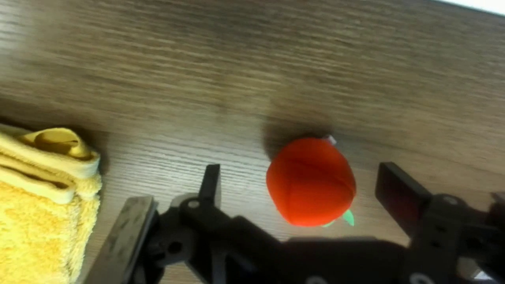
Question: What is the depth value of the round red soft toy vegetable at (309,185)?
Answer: approximately 14.8 cm

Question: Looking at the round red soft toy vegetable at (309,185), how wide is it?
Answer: approximately 4.8 cm

